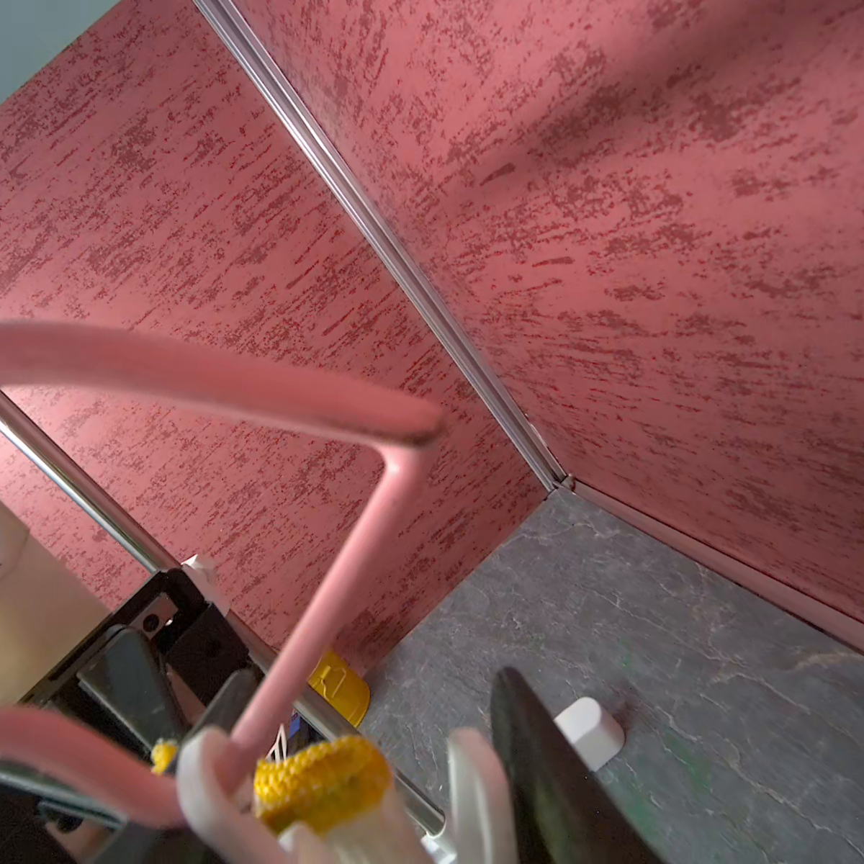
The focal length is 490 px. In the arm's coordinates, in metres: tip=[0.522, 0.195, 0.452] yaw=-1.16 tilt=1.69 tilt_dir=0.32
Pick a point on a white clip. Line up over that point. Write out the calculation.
White clip: pixel (200, 780)
Where the gripper would land: (375, 698)
Gap right in the image ≈ -0.012 m
Gap up in the image ≈ -0.025 m
Image right, in the arm's axes = (cos(yaw), sin(yaw)) = (cos(-1.16), sin(-1.16)) = (0.399, -0.917)
Image up, in the arm's axes = (-sin(yaw), cos(yaw)) = (0.917, 0.399)
Move = gap right × image right + gap up × image up = -0.012 × (0.399, -0.917) + (-0.025) × (0.917, 0.399) = (-0.028, 0.001) m
Target = tip + move = (0.522, 0.195) + (-0.028, 0.001) = (0.494, 0.196) m
Length of the move = √((-0.028)² + 0.001²) = 0.028 m
Lined up before moving (within 0.02 m)? 0.028 ≥ 0.02, so no
